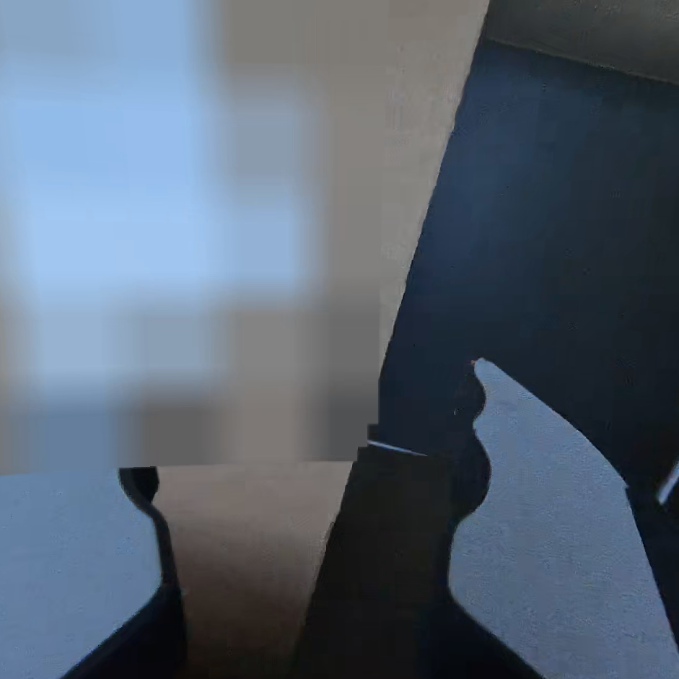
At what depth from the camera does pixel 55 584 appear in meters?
0.067

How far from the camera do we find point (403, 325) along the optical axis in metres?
0.289

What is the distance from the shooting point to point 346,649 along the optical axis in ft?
0.782

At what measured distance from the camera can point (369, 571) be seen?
271mm

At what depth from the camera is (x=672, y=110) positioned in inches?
10.10

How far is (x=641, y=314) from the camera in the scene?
27.7 cm

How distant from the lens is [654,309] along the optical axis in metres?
0.275

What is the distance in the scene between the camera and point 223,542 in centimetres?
19.8

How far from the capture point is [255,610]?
206 millimetres
